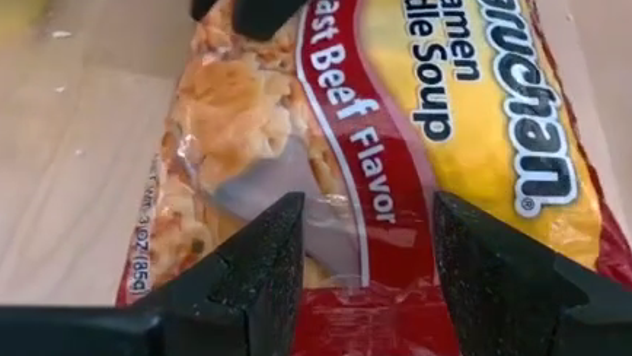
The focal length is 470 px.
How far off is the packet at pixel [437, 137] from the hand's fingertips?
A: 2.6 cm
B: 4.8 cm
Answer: A
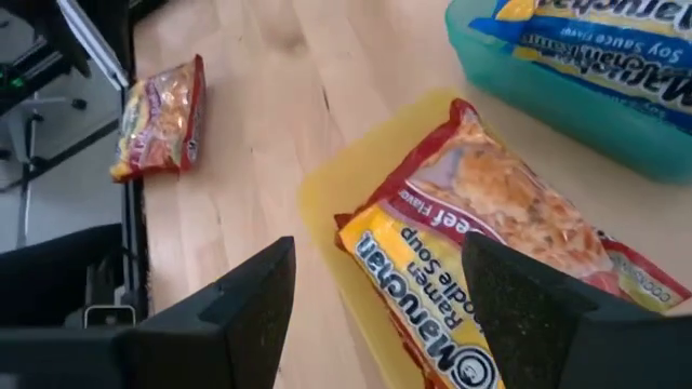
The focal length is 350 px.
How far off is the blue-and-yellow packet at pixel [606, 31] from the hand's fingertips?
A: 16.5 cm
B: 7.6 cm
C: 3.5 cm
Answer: A
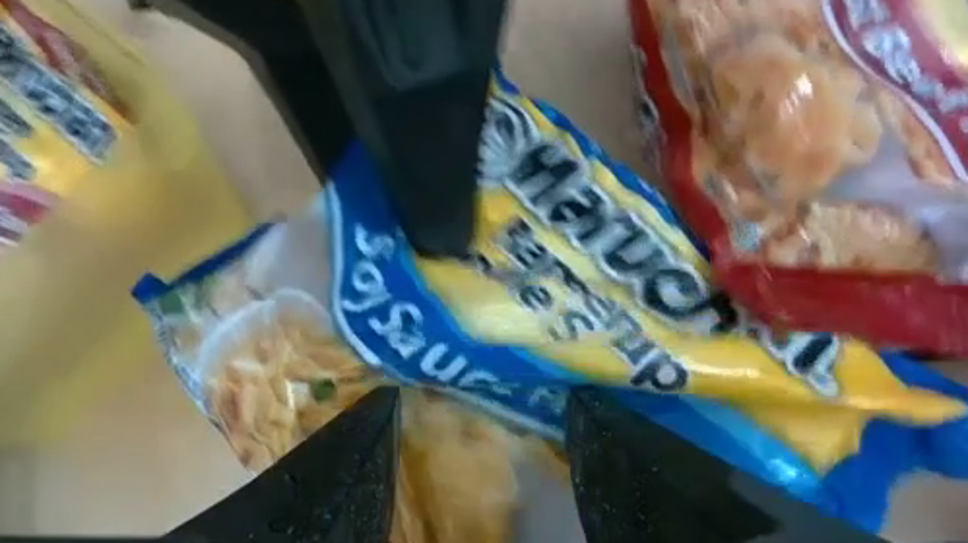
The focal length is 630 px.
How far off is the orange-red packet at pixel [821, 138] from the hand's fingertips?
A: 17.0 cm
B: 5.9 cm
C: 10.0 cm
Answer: C
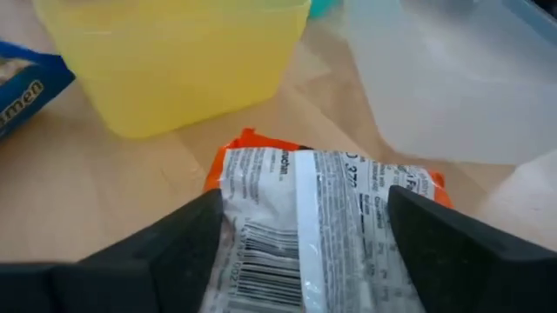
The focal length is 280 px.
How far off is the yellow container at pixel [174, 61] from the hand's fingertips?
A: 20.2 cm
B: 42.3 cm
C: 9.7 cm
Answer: C
